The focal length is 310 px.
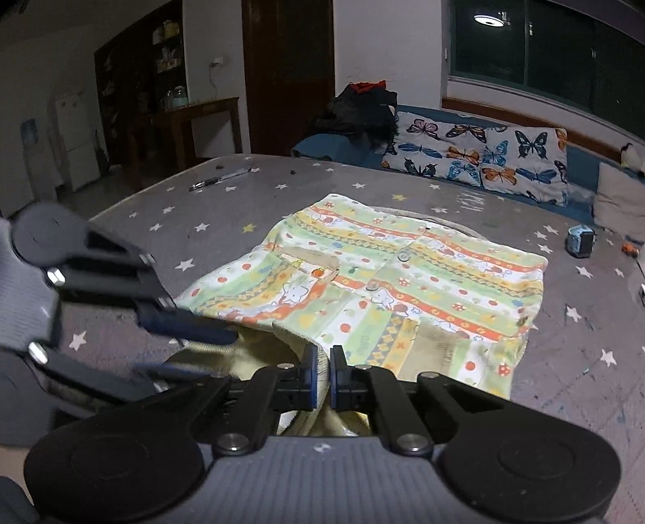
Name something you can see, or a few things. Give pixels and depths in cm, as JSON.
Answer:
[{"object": "patterned garment", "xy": [404, 282], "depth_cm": 30.5}, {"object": "star-patterned grey mat", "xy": [248, 200], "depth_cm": 50.3}]

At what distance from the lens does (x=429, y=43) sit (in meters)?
1.590

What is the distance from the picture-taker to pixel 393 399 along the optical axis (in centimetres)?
7.5

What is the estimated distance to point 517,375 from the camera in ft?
0.655

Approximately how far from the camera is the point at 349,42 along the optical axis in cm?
181.3

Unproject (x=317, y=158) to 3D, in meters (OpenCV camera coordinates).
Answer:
(-0.025, -0.507, 1.455)

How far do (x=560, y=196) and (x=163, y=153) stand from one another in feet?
12.953

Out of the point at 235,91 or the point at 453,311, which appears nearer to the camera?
the point at 453,311

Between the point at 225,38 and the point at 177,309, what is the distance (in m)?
3.053

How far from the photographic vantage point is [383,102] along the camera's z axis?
177.3 cm

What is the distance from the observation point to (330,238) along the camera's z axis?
386 millimetres

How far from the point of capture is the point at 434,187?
0.545 m

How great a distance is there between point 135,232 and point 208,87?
2820 mm

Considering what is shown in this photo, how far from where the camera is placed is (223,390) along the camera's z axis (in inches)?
3.21

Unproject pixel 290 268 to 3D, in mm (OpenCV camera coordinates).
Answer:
(-32, 6, 302)

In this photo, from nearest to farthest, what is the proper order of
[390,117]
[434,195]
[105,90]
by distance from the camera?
[434,195] → [390,117] → [105,90]

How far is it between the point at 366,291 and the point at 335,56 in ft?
7.433

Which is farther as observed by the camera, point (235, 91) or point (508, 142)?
point (235, 91)
